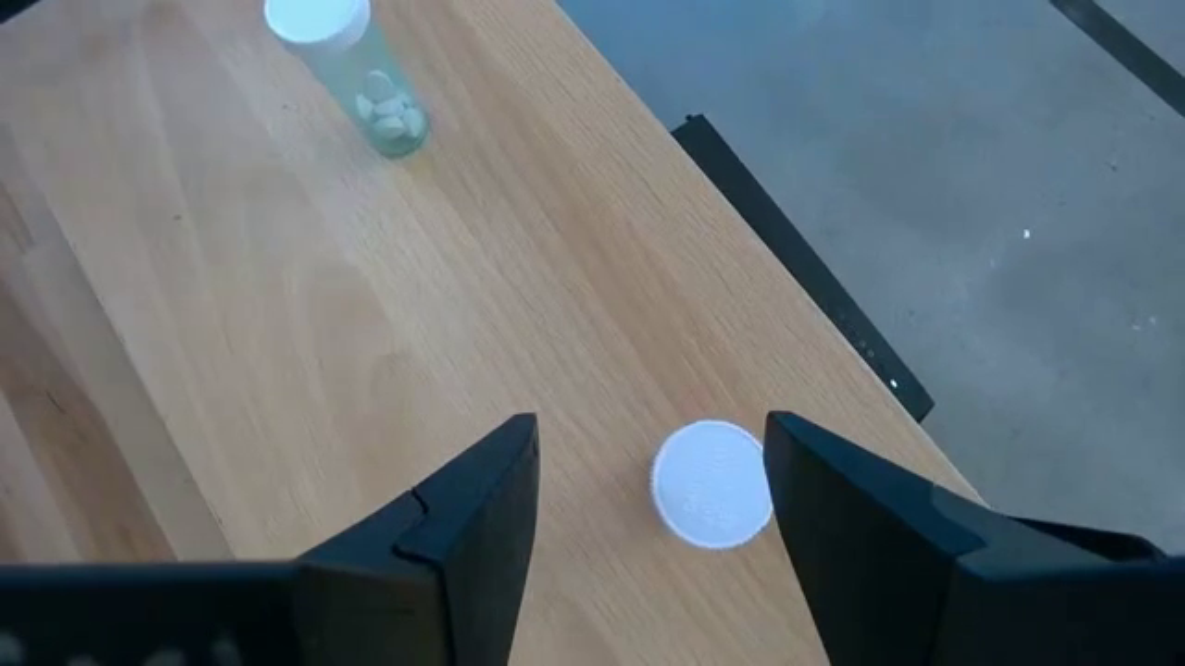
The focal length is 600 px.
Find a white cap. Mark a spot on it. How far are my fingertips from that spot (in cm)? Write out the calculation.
Where the fingertips would meet: at (663, 436), depth ≈ 10.9 cm
White cap: at (713, 485), depth ≈ 12.5 cm
Forward = object depth - fingertip depth = 12.5 - 10.9 = 1.6 cm
Right of the fingertips ≈ 1.2 cm
Down from the fingertips ≈ 1.3 cm
Total distance = √(forward² + right² + down²) = √(1.6² + 1.2² + 1.3²) = 2.4 cm
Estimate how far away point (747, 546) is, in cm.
18.1
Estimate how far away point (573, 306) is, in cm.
20.2
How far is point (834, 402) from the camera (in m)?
0.190
